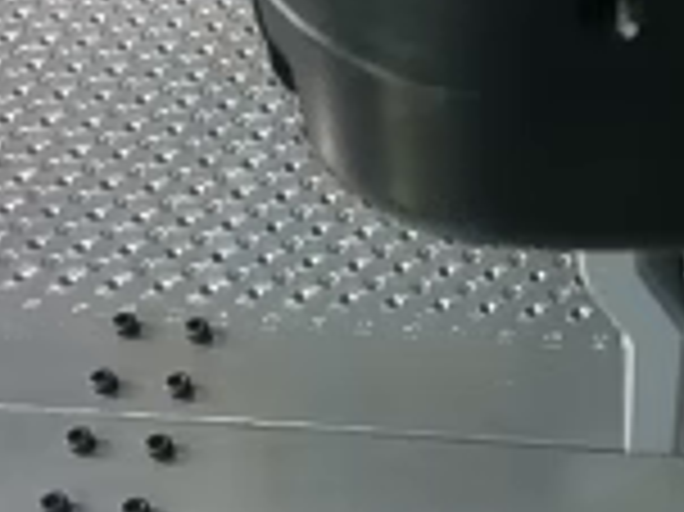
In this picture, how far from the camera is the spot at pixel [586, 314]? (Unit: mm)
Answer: 578 mm, roughly.
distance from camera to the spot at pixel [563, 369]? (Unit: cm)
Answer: It's 55.7 cm away.
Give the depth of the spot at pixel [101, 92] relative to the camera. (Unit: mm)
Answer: The spot at pixel [101, 92] sits about 710 mm away.
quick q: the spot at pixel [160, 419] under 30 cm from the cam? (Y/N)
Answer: N
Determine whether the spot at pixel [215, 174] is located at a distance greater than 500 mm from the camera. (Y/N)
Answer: Y
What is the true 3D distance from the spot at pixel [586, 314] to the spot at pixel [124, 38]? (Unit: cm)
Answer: They're about 29.7 cm apart.
